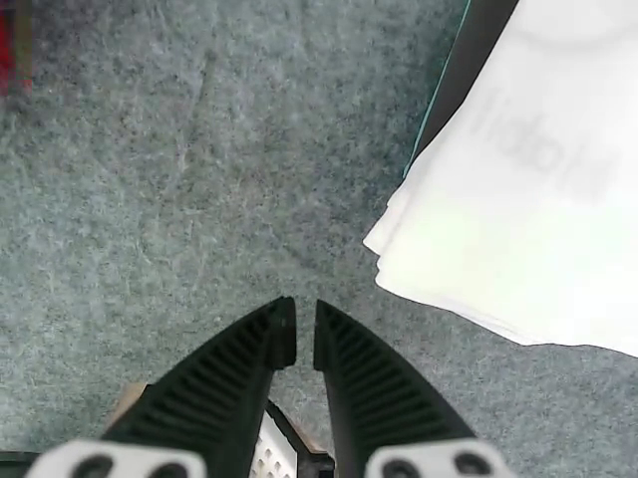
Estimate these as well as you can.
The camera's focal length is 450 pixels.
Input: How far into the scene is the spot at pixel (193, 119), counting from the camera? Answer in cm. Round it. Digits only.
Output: 21
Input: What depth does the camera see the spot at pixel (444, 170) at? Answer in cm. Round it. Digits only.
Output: 16
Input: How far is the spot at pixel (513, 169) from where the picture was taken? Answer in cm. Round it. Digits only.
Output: 17
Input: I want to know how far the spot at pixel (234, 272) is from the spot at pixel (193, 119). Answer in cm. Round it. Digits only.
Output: 8
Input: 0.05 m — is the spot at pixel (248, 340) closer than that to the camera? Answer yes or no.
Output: No.
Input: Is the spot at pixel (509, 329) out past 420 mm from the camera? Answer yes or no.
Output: No.
